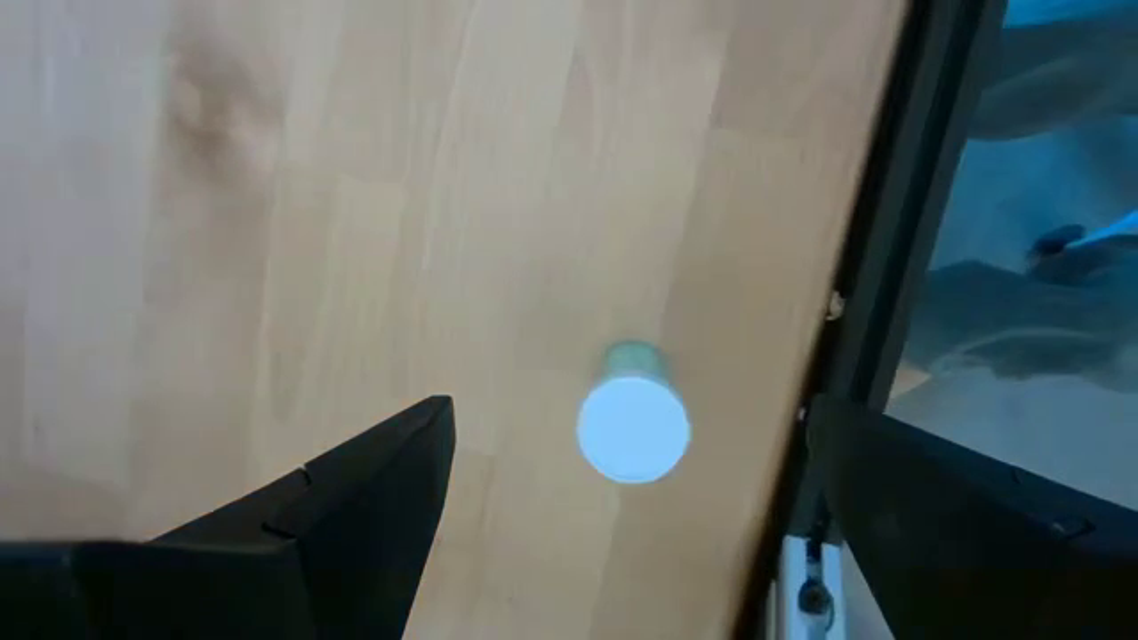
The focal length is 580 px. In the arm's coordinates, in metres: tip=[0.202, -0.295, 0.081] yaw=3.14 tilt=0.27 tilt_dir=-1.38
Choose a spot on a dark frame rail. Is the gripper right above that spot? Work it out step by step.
Dark frame rail: pixel (881, 267)
Spot straight below the gripper: (623, 397)
Error right in the image ≈ 0.083 m
Error up in the image ≈ 0.031 m
Image right, in the arm's axes = (cos(yaw), sin(yaw)) = (cos(3.14), sin(3.14)) = (-1.000, 0.002)
Image up, in the arm's axes = (-sin(yaw), cos(yaw)) = (-0.002, -1.000)
Move = error right × image right + error up × image up = 0.083 × (-1.000, 0.002) + 0.031 × (-0.002, -1.000) = (-0.083, -0.031) m
Target = tip + move = (0.202, -0.295) + (-0.083, -0.031) = (0.119, -0.326) m
Length of the move = √((-0.083)² + (-0.031)²) = 0.089 m
Lined up (within 0.02 m)? 0.089 ≥ 0.02, so no
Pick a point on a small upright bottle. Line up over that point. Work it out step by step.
Small upright bottle: pixel (635, 427)
Spot straight below the gripper: (623, 397)
Error right in the image ≈ 0.002 m
Error up in the image ≈ -0.007 m
Image right, in the arm's axes = (cos(yaw), sin(yaw)) = (cos(3.14), sin(3.14)) = (-1.000, 0.002)
Image up, in the arm's axes = (-sin(yaw), cos(yaw)) = (-0.002, -1.000)
Move = error right × image right + error up × image up = 0.002 × (-1.000, 0.002) + (-0.007) × (-0.002, -1.000) = (-0.002, 0.007) m
Target = tip + move = (0.202, -0.295) + (-0.002, 0.007) = (0.200, -0.288) m
Length of the move = √((-0.002)² + 0.007²) = 0.007 m
Lined up before moving (within 0.02 m)? 0.007 < 0.02, so yes
